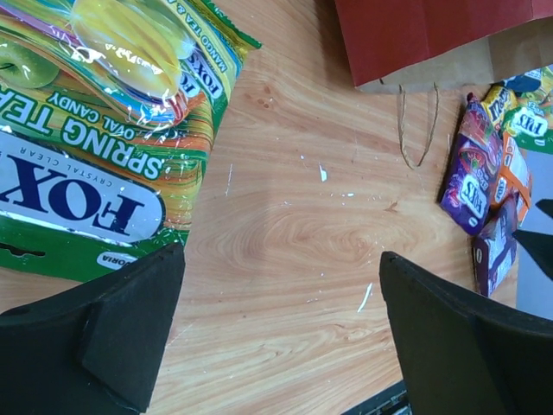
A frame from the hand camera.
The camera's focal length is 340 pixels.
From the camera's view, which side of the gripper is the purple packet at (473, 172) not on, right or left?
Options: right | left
left

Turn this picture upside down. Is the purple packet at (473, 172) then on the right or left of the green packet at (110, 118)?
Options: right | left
left

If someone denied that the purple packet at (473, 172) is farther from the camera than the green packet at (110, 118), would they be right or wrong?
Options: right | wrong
wrong

